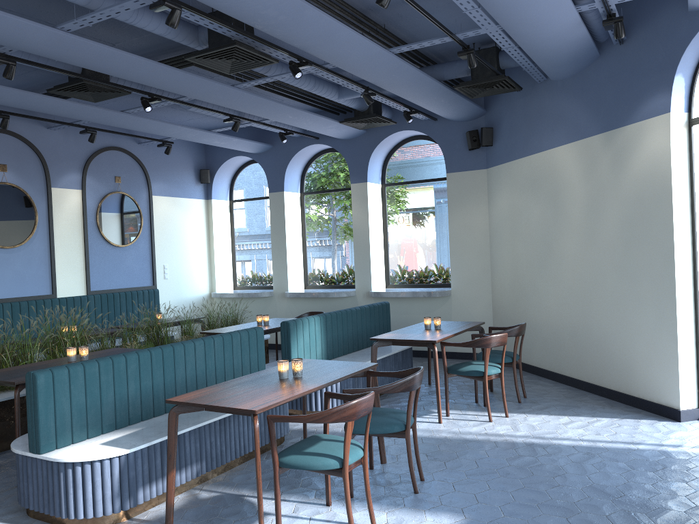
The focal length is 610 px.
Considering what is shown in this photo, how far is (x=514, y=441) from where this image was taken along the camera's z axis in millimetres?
4909

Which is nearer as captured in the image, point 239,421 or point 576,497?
point 576,497

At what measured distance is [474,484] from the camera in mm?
4065

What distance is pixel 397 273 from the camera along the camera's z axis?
9710 mm

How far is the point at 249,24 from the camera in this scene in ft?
15.6

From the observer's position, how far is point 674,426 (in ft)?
16.8

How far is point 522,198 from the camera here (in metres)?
7.56

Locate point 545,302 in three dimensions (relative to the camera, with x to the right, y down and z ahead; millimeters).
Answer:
(2324, 481, 7168)

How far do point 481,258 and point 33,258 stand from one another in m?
6.11

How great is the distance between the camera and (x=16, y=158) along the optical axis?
796 centimetres

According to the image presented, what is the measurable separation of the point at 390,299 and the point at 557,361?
2918mm

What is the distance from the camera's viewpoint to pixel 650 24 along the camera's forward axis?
5386 mm

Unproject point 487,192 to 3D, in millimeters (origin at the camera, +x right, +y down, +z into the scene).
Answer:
(1922, -973, 8417)

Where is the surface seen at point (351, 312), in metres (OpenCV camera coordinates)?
(0.03, 0.58, 6.94)

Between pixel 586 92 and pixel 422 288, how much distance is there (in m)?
3.91

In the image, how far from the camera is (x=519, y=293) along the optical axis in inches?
305

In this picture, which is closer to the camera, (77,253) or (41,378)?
(41,378)

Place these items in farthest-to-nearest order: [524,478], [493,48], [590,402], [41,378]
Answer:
[493,48]
[590,402]
[524,478]
[41,378]

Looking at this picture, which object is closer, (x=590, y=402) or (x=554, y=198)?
(x=590, y=402)

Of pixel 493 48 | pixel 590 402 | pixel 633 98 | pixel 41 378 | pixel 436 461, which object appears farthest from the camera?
pixel 493 48

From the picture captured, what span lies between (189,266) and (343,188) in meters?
3.04

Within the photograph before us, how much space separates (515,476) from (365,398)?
59.8 inches

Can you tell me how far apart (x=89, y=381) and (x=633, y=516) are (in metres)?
3.43
